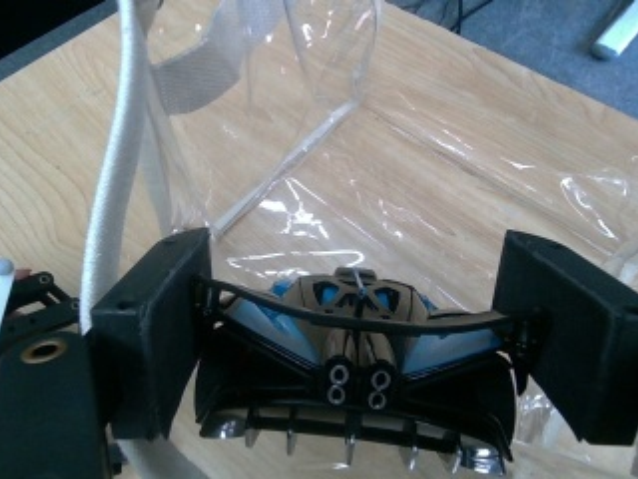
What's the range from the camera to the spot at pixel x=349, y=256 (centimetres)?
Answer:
Around 30 cm.
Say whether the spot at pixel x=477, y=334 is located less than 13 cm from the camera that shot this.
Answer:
Yes.
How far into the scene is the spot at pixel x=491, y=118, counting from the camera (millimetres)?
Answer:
Roughly 363 mm.
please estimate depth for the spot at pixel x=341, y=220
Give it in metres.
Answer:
I'd say 0.32 m.
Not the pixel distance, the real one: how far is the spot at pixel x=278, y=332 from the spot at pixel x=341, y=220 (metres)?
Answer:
Somewhere around 0.23 m.
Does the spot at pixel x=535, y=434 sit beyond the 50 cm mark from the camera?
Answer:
No.
